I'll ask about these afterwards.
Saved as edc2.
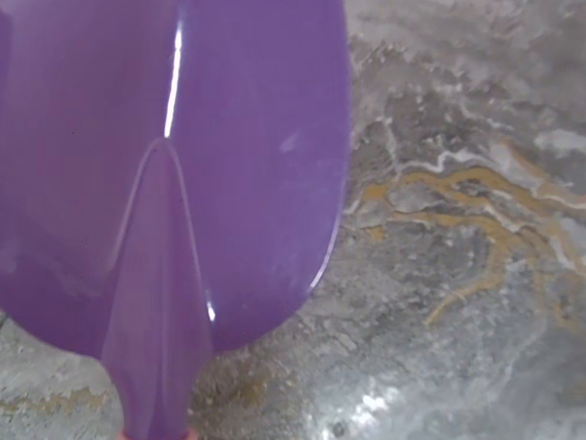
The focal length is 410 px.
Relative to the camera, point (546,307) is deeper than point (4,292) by 2.8 cm.
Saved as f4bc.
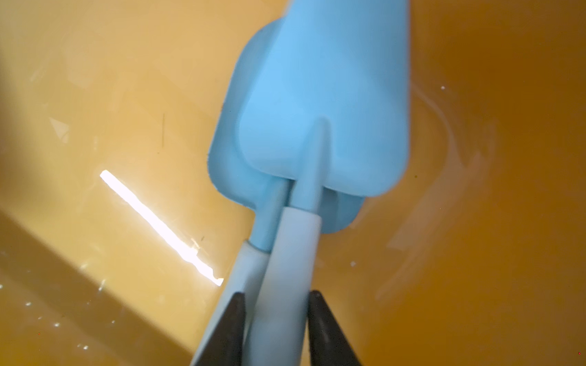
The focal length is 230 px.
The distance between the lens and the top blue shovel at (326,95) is 9.5 cm.
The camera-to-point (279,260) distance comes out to 8.3 cm.
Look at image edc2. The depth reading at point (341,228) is 12.0 cm.
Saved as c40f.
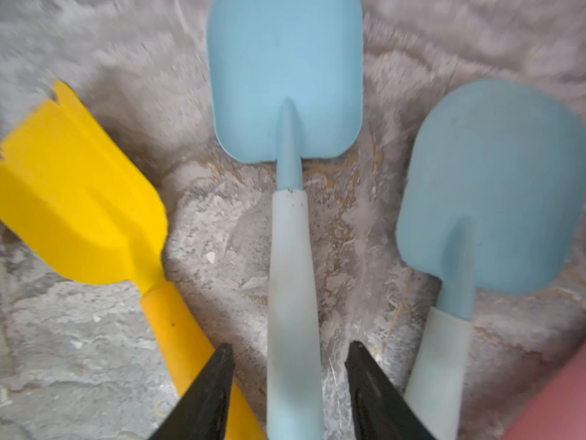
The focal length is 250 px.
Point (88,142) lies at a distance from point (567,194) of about 23.4 cm.
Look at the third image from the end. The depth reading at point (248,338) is 11.1 cm.
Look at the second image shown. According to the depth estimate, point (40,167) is 10.4 cm from the camera.
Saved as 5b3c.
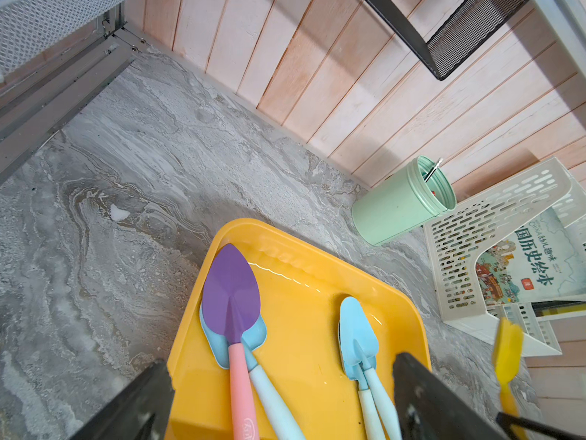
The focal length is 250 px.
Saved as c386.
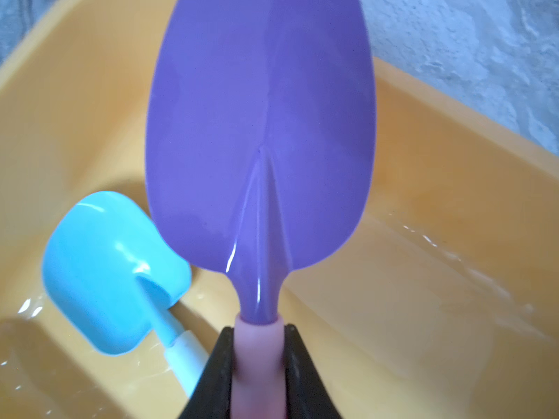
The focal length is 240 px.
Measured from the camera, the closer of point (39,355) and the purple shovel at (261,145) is the purple shovel at (261,145).
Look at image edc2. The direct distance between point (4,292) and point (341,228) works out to 9.8 cm.
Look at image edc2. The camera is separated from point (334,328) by 12.0 cm.
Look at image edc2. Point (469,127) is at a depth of 12.6 cm.
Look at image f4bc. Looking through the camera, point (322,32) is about 9.2 cm away.
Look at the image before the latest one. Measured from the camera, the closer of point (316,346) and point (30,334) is point (30,334).
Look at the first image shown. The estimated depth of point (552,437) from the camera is 12.7 cm.
